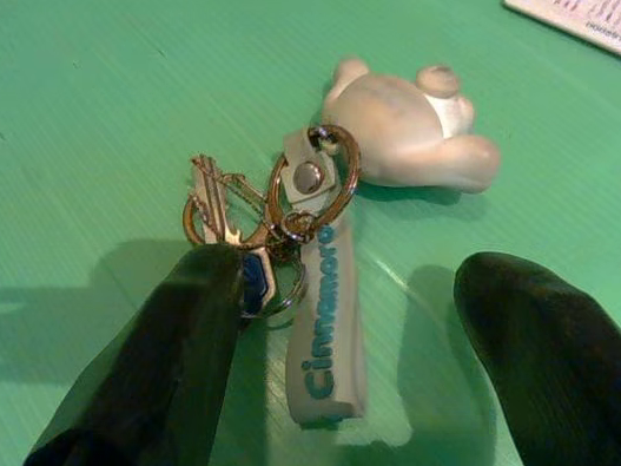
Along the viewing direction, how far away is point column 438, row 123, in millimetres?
119
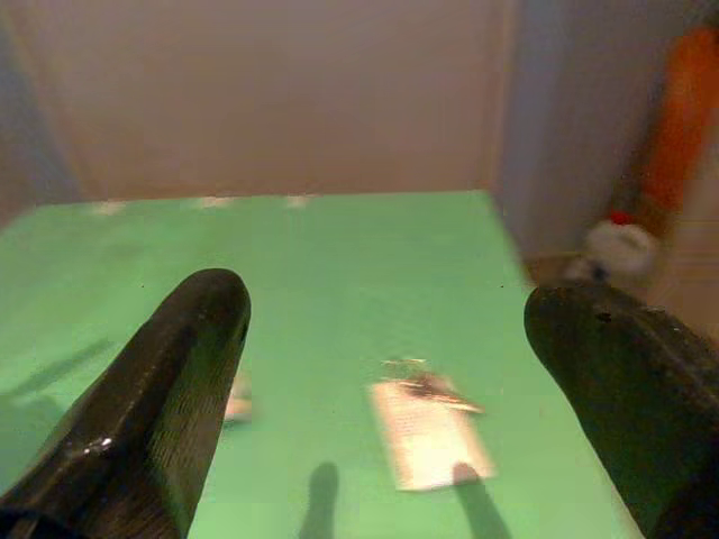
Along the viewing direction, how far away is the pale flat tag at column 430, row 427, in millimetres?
291
